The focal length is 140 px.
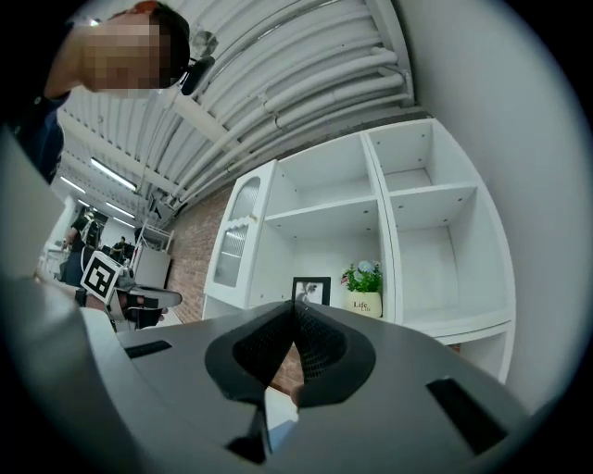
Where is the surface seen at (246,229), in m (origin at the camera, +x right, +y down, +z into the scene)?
(-0.204, -0.021, 0.542)

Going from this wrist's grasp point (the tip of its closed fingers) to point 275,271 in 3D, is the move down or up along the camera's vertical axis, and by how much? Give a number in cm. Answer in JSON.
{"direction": "down", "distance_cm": 9.8}

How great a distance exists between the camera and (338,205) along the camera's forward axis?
0.385 meters

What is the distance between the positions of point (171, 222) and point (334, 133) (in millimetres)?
4244

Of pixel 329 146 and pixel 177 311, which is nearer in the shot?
pixel 329 146

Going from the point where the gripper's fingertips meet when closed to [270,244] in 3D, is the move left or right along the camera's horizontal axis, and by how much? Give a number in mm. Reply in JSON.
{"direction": "left", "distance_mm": 97}

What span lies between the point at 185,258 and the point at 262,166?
1.786 metres

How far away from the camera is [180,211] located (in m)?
2.701

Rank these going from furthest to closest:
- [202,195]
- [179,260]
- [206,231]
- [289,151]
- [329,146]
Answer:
[202,195], [179,260], [206,231], [289,151], [329,146]

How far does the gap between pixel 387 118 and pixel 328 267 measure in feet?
3.970

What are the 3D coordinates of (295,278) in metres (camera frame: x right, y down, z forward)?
(-0.006, 0.148, 0.458)

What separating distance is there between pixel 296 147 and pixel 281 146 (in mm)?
168

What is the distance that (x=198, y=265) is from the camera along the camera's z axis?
1.346 metres

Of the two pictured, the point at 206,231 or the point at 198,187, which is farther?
the point at 198,187

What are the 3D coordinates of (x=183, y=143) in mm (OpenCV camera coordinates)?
(-1628, -1306, 1477)

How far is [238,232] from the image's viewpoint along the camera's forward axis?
0.564 meters

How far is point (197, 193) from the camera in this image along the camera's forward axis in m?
1.868

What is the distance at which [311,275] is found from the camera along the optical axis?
0.597 m

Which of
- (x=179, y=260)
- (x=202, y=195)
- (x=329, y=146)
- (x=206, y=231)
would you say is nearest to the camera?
(x=329, y=146)

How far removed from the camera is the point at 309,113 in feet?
2.843

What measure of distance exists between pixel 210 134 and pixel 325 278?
6.164 ft

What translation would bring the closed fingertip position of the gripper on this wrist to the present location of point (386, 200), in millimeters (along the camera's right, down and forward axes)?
(237, -140, 210)

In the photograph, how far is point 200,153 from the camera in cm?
164.6

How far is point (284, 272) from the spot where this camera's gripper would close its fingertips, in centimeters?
50.8

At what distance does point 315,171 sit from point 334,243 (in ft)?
1.204

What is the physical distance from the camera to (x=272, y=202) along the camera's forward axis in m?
0.584

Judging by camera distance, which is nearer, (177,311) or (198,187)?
(177,311)
